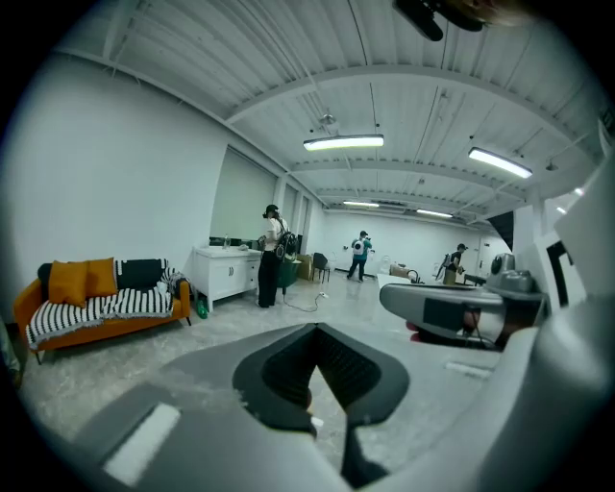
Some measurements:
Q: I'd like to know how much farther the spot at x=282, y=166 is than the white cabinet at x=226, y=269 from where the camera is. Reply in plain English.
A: Around 3.7 feet deeper.
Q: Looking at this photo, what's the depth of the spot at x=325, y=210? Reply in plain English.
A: Estimated at 17.4 feet.
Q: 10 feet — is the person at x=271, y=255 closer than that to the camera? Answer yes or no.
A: Yes
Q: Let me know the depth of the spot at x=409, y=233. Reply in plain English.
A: It's 14.5 feet away.
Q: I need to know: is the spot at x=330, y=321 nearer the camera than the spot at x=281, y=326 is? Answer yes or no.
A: No
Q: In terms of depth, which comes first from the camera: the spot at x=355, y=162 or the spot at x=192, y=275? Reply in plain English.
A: I'd say the spot at x=192, y=275.
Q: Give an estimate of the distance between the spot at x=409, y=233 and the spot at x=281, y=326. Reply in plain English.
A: roughly 16.2 feet
